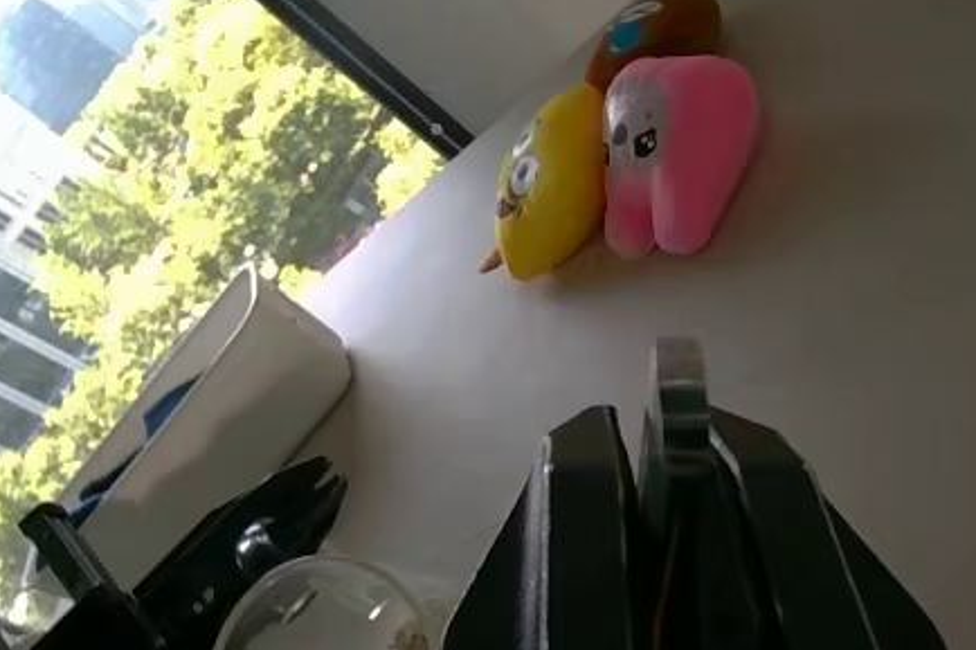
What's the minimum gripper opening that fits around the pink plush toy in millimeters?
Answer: Approximately 66 millimeters
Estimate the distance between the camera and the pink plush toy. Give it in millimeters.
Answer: Approximately 388 millimeters
